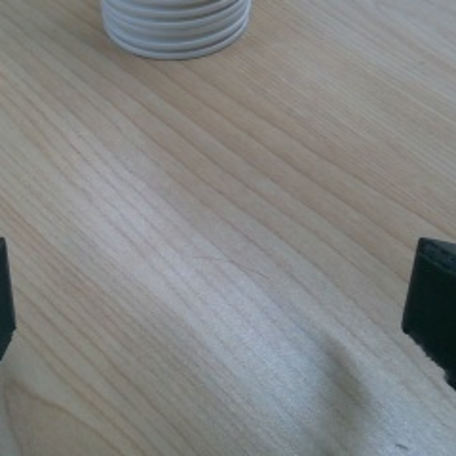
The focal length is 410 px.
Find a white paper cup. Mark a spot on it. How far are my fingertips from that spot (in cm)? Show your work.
Where the fingertips would meet: at (202, 251), depth ≈ 11.2 cm
White paper cup: at (164, 29), depth ≈ 17.7 cm
Forward = object depth - fingertip depth = 17.7 - 11.2 = 6.5 cm
Right of the fingertips ≈ -1.1 cm
Down from the fingertips ≈ -9.2 cm
Straight-line distance = √(forward² + right² + down²) = √(6.5² + (-1.1)² + (-9.2)²) = 11.3 cm
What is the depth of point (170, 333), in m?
0.124
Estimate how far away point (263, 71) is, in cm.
18.3
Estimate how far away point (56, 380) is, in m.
0.119
